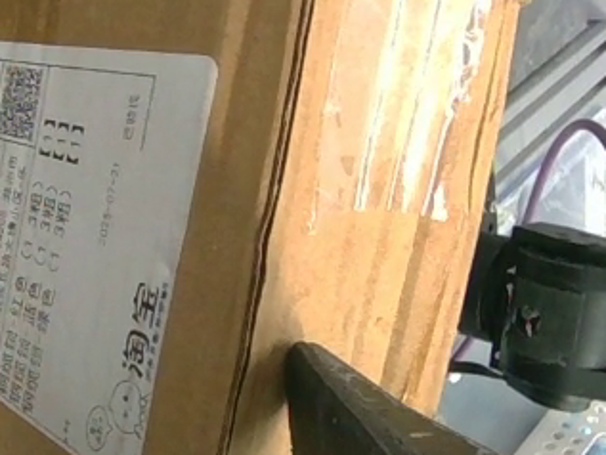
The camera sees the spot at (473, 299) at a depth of 48.9 cm.
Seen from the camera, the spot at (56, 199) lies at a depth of 15.6 cm.
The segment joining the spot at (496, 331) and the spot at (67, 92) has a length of 36.6 cm.
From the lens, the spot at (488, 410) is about 69.0 cm away.
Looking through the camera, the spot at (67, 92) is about 15.6 cm away.
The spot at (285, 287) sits 13.7 cm from the camera.
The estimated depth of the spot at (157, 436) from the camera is 13.8 cm.
